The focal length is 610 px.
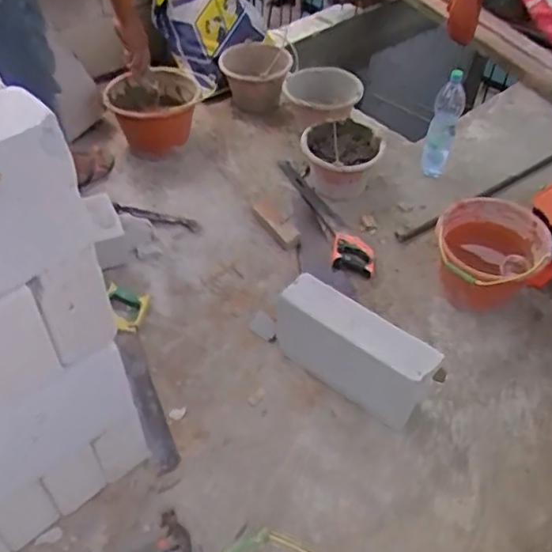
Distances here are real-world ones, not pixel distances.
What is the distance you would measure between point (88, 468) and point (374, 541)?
558 millimetres

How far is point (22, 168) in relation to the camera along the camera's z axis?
0.69 m

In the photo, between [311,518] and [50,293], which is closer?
[50,293]

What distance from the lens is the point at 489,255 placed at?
1621mm

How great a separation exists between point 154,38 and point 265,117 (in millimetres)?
536

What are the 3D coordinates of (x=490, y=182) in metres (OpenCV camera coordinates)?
(0.700, -0.305, 1.979)

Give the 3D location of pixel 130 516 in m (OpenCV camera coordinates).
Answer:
(-0.273, 0.452, 1.141)

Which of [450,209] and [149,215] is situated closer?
[450,209]

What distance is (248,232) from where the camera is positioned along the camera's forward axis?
65.34 inches

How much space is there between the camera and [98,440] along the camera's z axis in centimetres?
105.7

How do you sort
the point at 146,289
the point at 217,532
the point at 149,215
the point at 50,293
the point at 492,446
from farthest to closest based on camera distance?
the point at 149,215
the point at 146,289
the point at 492,446
the point at 217,532
the point at 50,293

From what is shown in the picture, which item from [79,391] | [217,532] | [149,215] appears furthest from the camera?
[149,215]

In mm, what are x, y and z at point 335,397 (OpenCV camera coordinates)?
(128, 261, 1299)

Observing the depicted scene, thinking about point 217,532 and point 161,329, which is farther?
point 161,329

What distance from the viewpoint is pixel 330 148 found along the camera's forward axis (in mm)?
1681

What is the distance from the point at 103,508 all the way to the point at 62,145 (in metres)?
0.74

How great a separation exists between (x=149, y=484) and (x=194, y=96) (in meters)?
1.23

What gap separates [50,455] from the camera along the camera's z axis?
1.02 meters

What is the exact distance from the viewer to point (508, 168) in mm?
1971

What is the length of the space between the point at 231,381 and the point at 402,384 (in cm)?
39.5

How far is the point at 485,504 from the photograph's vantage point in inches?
46.57

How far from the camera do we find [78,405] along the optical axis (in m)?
0.99

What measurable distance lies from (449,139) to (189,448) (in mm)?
1224
